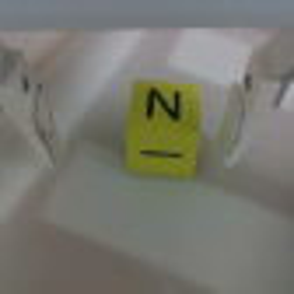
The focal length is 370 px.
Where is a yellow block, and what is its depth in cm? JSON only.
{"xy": [166, 127], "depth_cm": 16.2}
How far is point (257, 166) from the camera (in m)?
0.192
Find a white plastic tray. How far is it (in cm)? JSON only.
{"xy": [71, 218], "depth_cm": 16.9}
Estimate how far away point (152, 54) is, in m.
0.238
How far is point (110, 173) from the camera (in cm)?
18.4
